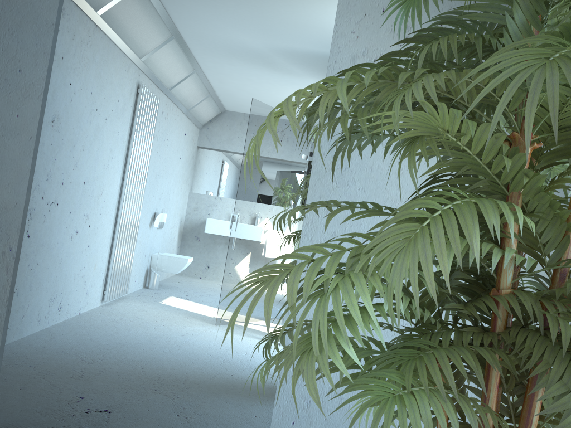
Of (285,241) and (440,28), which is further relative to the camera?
(285,241)

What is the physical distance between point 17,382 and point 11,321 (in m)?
0.24

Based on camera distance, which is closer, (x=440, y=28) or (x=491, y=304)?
(x=491, y=304)

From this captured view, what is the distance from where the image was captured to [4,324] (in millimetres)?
1950

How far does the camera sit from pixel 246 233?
195 cm

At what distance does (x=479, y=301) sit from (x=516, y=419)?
0.22 m

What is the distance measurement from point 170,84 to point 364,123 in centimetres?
135

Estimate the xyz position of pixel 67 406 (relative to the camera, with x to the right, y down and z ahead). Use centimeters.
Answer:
(-86, 76, 195)

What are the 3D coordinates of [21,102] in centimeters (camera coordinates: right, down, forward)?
(-105, -44, 196)

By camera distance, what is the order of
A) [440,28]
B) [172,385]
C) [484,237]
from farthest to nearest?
[172,385], [440,28], [484,237]

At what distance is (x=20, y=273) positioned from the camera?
197 centimetres

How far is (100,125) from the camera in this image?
77.7 inches

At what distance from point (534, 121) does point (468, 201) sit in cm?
25

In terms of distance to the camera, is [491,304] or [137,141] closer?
[491,304]

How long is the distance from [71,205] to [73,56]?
0.60 metres

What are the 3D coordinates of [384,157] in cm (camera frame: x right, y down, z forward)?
(23, -13, 116)

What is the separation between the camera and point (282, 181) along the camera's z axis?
6.41 feet

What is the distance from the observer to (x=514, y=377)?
2.68 ft

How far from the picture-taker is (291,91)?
196cm

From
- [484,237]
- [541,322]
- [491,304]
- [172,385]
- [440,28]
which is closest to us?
[541,322]

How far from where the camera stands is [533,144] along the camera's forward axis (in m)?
0.79

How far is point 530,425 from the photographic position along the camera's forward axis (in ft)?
2.66

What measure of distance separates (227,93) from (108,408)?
52.3 inches
